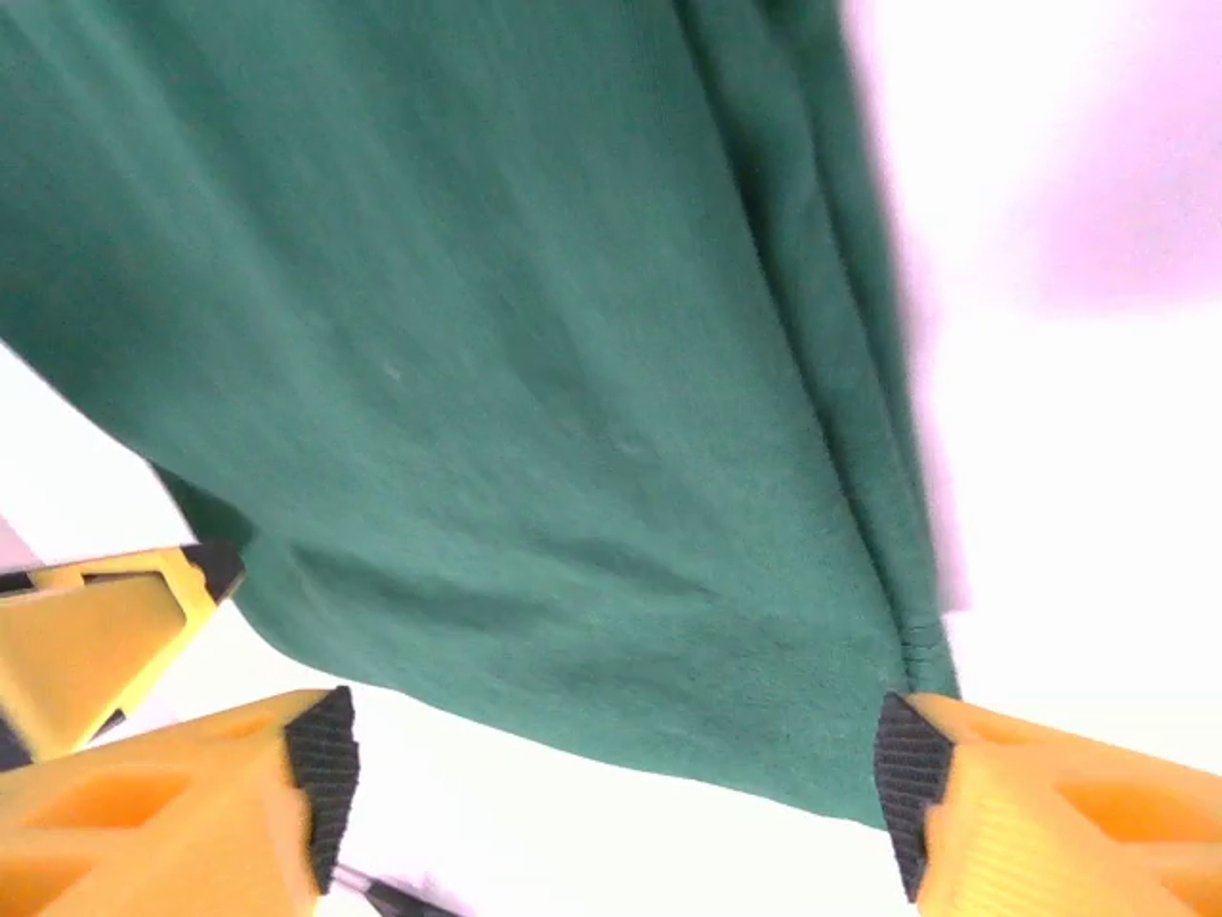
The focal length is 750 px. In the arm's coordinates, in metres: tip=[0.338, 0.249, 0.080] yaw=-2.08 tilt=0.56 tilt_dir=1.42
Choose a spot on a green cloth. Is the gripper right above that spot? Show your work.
Green cloth: at (482, 310)
Spot straight below the gripper: (791, 463)
Gap right in the picture ~ -0.069 m
Gap up in the picture ~ 0.013 m
Picture right, in the arm's axes = (cos(yaw), sin(yaw)) = (cos(-2.08), sin(-2.08)) = (-0.487, -0.873)
Picture up, in the arm's axes = (-sin(yaw), cos(yaw)) = (0.873, -0.487)
Move = gap right * picture right + gap up * picture up = -0.069 * (-0.487, -0.873) + 0.013 * (0.873, -0.487) = (0.045, 0.054) m
Target = tip + move = (0.338, 0.249) + (0.045, 0.054) = (0.383, 0.303) m
Length of the move = sqrt(0.045**2 + 0.054**2) = 0.070 m
Lined up (within 0.02 m)? 0.070 >= 0.02, so no
